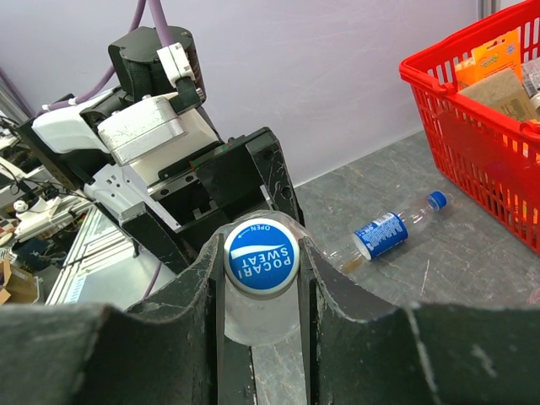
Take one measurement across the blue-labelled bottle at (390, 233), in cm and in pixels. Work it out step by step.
Real span: about 5.6 cm
Edges: (380, 217), (397, 245)
Span in pixels = sqrt((397 - 380)^2 + (245 - 217)^2) = 33 px
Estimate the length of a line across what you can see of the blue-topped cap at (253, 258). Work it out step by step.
Real span: about 2.8 cm
Edges: (224, 258), (298, 258)
Span in pixels = 298 - 224 = 74 px
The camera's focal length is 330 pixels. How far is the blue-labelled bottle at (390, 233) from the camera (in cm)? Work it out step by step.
Depth = focal length * real span / span in pixels = 330 * 5.6 / 33 = 56.0 cm
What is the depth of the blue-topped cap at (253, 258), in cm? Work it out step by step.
Depth = focal length * real span / span in pixels = 330 * 2.8 / 74 = 12.5 cm
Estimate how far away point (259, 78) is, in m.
0.75
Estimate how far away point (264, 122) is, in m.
0.81
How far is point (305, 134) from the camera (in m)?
0.84
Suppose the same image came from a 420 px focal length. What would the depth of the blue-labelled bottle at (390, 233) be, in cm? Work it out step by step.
Depth = focal length * real span / span in pixels = 420 * 5.6 / 33 = 71.3 cm
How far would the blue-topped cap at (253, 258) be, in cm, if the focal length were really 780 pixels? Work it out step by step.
Depth = focal length * real span / span in pixels = 780 * 2.8 / 74 = 29.5 cm
